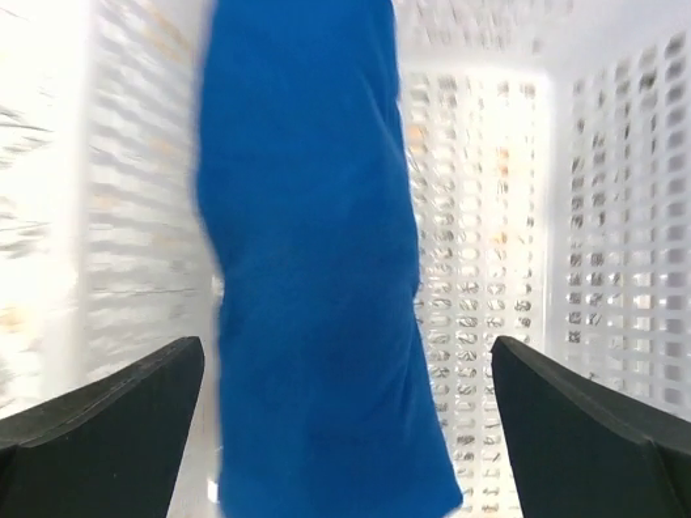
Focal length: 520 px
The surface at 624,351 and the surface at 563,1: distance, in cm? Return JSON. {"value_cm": 19.0}
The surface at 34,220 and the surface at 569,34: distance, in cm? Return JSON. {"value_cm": 31.1}
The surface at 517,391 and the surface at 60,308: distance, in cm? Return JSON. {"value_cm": 23.9}
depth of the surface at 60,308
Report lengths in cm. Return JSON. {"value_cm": 26.8}
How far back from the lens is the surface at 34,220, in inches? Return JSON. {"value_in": 10.6}
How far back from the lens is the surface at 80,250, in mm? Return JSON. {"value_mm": 271}
